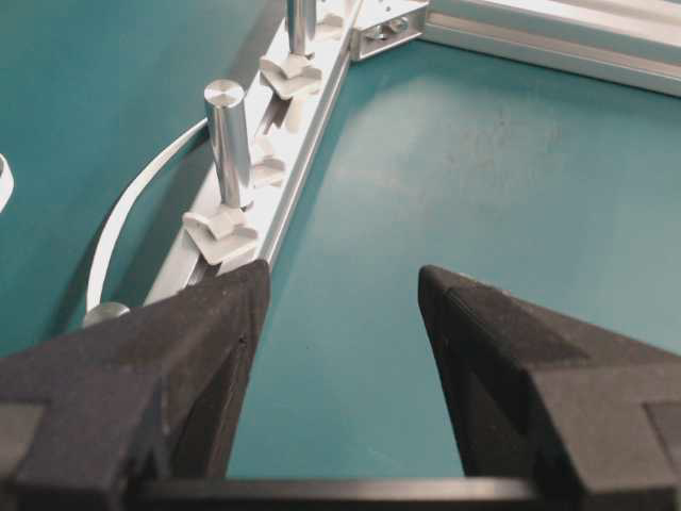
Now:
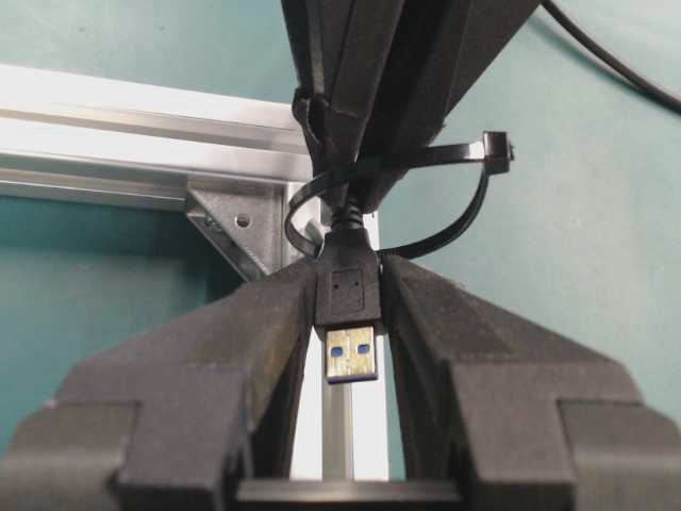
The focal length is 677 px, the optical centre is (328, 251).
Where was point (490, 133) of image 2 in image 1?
out of view
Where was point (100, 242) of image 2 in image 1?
out of view
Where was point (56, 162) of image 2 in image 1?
out of view
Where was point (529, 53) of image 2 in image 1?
out of view
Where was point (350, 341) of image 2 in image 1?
out of view
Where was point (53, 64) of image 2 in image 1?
out of view
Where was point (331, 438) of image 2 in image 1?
out of view
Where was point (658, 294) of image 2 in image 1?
out of view
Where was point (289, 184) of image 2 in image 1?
out of view
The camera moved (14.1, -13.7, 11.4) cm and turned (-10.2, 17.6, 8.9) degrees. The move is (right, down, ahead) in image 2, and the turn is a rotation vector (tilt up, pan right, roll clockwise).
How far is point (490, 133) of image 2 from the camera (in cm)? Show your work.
Match in image 1: out of view, so can't triangulate
Estimated depth ≈ 14.4 cm
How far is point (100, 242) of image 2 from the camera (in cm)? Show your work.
Match in image 1: out of view, so can't triangulate
Estimated depth ≈ 21.5 cm
